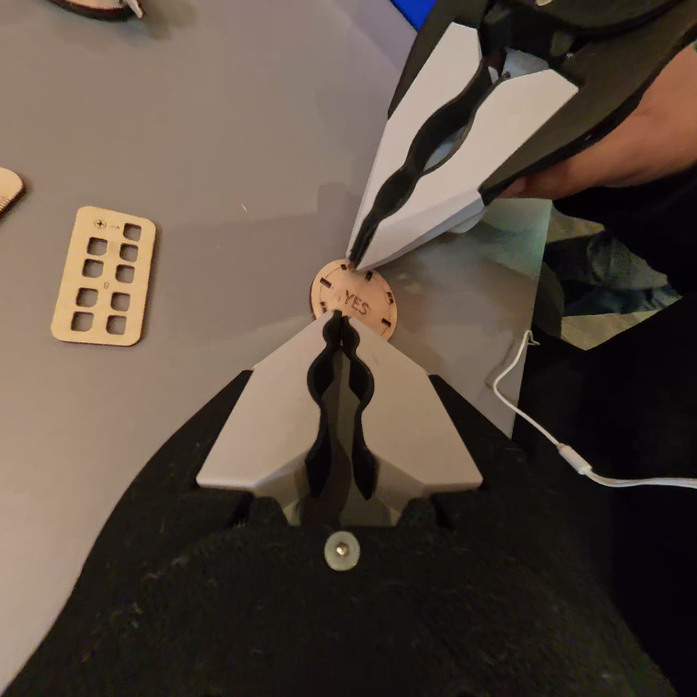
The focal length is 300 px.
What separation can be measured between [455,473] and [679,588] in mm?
152

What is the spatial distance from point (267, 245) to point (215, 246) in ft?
0.08

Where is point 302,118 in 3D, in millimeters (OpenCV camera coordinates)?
(-28, -138, 180)

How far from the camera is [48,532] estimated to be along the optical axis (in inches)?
3.65

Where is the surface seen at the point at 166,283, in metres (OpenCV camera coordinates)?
(-0.076, -0.027, 0.124)

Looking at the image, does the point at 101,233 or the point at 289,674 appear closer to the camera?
the point at 289,674

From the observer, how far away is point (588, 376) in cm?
20.8

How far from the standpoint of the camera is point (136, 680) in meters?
0.04

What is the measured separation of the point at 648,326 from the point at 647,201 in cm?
7.8

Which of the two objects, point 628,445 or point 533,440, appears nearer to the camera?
point 628,445

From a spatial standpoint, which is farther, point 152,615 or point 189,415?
point 189,415

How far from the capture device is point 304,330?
11.7 centimetres

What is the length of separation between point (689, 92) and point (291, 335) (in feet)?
0.67

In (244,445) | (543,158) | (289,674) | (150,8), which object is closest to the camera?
(289,674)

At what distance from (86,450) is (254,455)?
7.4 centimetres

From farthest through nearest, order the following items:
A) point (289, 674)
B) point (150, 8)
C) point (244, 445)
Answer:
point (150, 8)
point (244, 445)
point (289, 674)

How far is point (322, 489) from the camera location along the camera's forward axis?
12.8 cm

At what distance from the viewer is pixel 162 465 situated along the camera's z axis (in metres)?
0.07

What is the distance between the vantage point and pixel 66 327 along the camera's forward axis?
104 mm

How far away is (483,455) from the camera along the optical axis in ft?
0.23

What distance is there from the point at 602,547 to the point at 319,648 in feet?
0.61

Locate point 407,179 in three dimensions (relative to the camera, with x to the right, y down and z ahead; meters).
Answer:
(0.027, -0.078, 0.139)

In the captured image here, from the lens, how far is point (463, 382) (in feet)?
0.63
